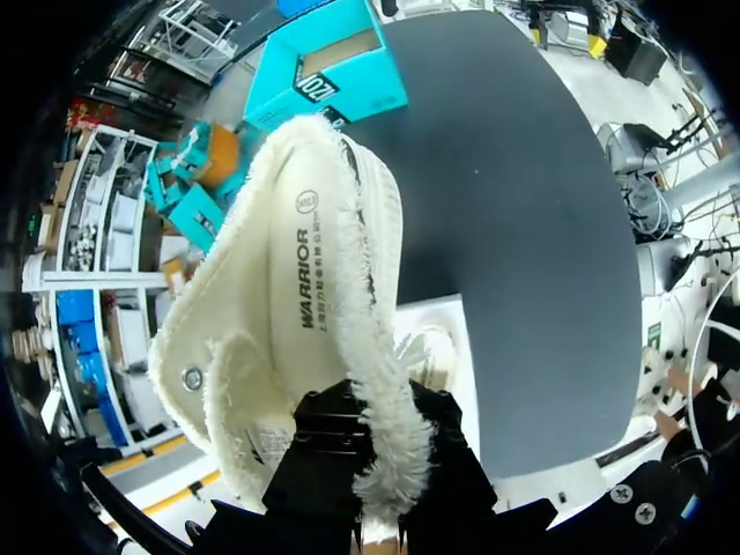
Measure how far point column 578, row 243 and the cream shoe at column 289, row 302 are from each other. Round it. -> Straight-line distance, point column 578, row 243 to the cream shoe at column 289, row 302: 42 cm.
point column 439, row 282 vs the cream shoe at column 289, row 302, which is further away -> Checking point column 439, row 282 against the cream shoe at column 289, row 302, the farther from the camera turns out to be point column 439, row 282.
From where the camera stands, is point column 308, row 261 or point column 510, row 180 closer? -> For point column 308, row 261 versus point column 510, row 180, closer to the camera is point column 308, row 261.
